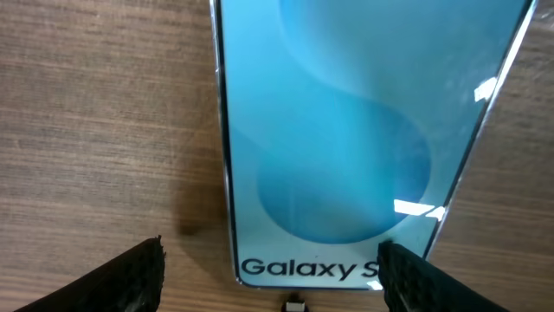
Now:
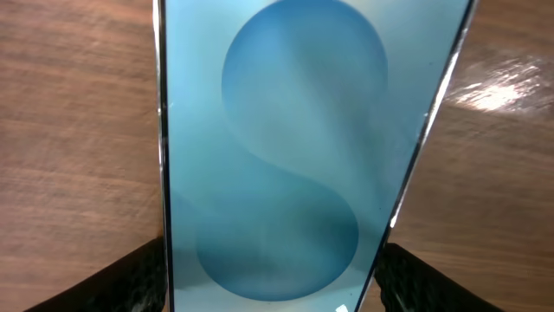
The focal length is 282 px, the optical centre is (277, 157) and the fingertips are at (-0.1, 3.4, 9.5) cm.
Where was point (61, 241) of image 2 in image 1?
[103, 188]
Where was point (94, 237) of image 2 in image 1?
[134, 184]
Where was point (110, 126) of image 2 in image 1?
[144, 66]
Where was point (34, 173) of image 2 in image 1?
[73, 118]
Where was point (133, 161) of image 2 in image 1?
[168, 104]
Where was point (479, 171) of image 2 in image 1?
[545, 108]
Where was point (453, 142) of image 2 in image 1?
[517, 75]
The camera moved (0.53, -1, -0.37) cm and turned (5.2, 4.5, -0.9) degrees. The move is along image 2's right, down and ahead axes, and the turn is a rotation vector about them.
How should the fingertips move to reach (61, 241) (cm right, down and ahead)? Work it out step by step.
Match in image 1: (103, 188)
Lens distortion: small
Without the rotation = (103, 188) rotated by (-5.2, -4.5, 0.9) degrees = (67, 214)
Disparity in y = 214 - 241 = -27 px
Pixels from centre = 214 - 157 = 57 px
Depth = (focal length * move down - pixels from centre * move ahead) / disparity = (282 * (-1) - 57 * (-0.37)) / (-27) = (-282 - (-21.09)) / (-27) = -260.91 / (-27) = 9.7 cm
Right of the camera ~ -7.5 cm
Down from the camera ~ 3.0 cm
From the fingertips = (right, down, depth) - fingertips = (-7.5, 3.0, 9.7) - (-0.1, 3.4, 9.5) = (-7.4, -0.4, 0.2) cm
Between the fingers? no
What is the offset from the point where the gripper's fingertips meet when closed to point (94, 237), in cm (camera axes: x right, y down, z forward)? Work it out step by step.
Match in image 1: (134, 184)
Lens distortion: small
Without the rotation = (134, 184) rotated by (-5.2, -4.5, 0.9) degrees = (102, 209)
Disparity in y = 209 - 237 = -28 px
Pixels from centre = 209 - 157 = 52 px
Depth = (focal length * move down - pixels from centre * move ahead) / disparity = (282 * (-1) - 52 * (-0.37)) / (-28) = (-282 - (-19.24)) / (-28) = -262.76 / (-28) = 9.4 cm
Right of the camera = (x - centre x) * depth / focal length = (94 - 277) * 9.4 / 282 = -6.1 cm
Down from the camera = (y - centre y) * depth / focal length = (237 - 157) * 9.4 / 282 = 2.7 cm
From the fingertips = (right, down, depth) - fingertips = (-6.1, 2.7, 9.4) - (-0.1, 3.4, 9.5) = (-6.0, -0.7, -0.1) cm
Between the fingers? no
